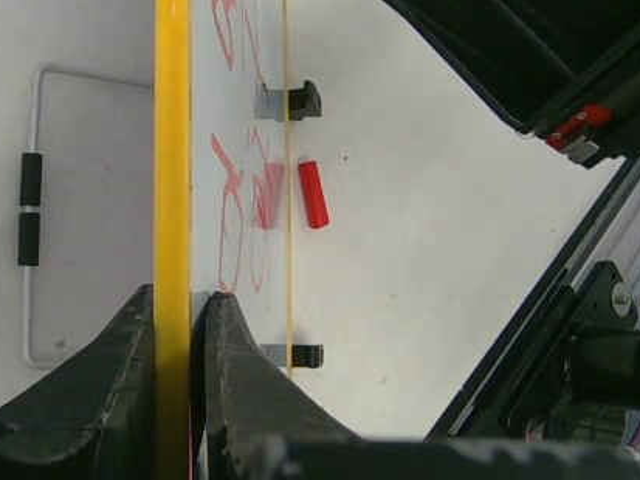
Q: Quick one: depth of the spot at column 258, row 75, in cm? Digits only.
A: 23
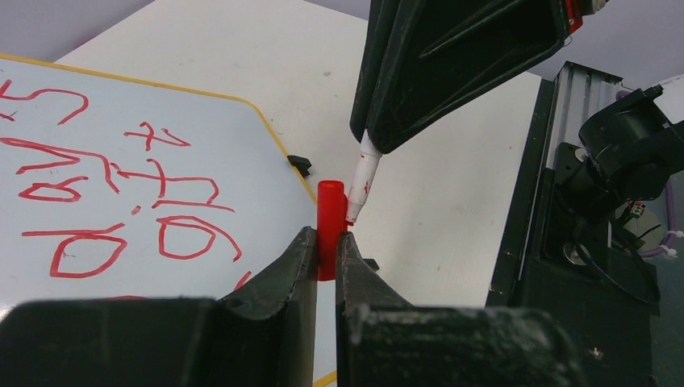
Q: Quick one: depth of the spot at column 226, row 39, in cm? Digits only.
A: 60
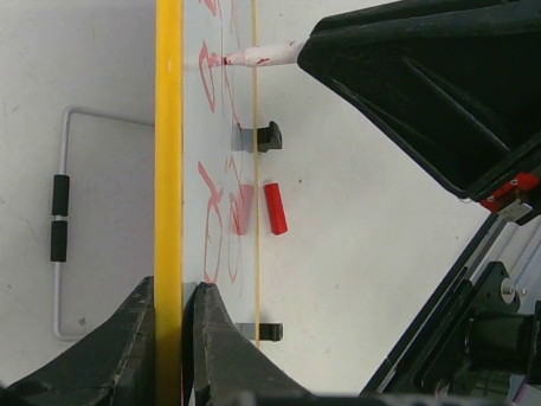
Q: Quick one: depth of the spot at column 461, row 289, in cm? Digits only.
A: 58
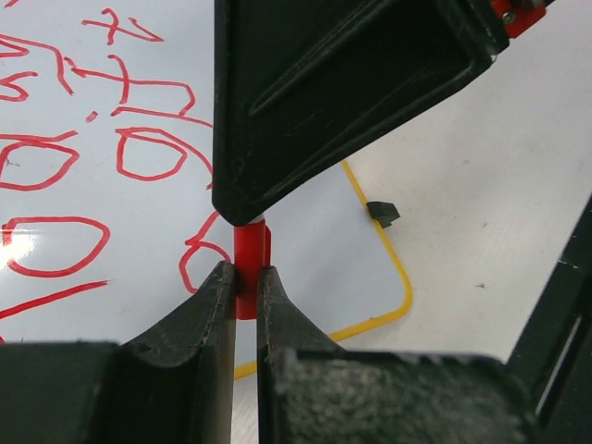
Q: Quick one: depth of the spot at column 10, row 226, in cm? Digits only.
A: 18
